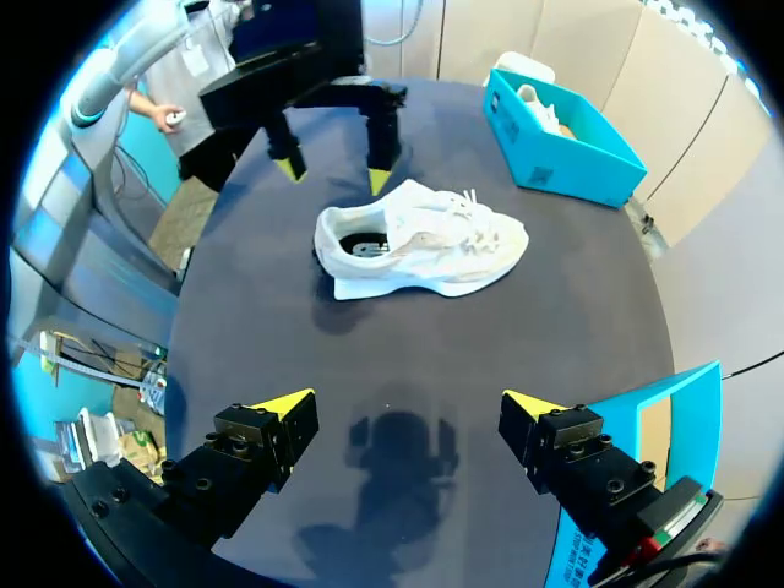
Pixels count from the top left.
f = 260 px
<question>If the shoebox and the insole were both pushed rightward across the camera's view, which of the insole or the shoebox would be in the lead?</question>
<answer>The shoebox</answer>
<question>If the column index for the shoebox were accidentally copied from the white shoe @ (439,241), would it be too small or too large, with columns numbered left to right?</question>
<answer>Too small</answer>
